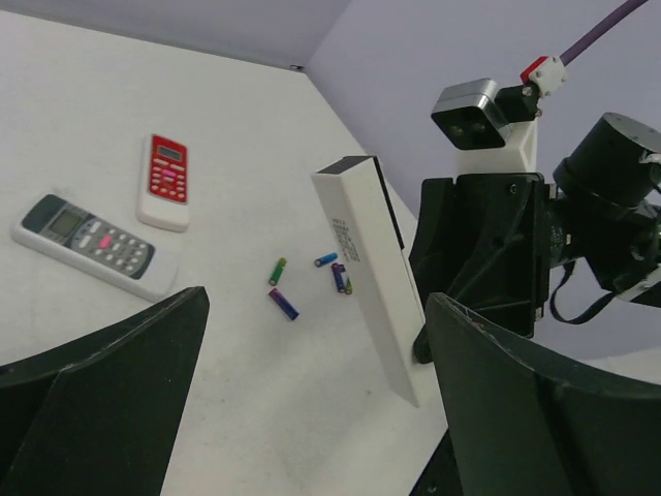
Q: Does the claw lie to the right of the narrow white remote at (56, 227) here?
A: Yes.
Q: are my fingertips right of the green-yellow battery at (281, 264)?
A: Yes.
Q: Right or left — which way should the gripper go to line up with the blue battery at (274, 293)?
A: Left.
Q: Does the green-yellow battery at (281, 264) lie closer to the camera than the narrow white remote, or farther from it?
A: Farther.
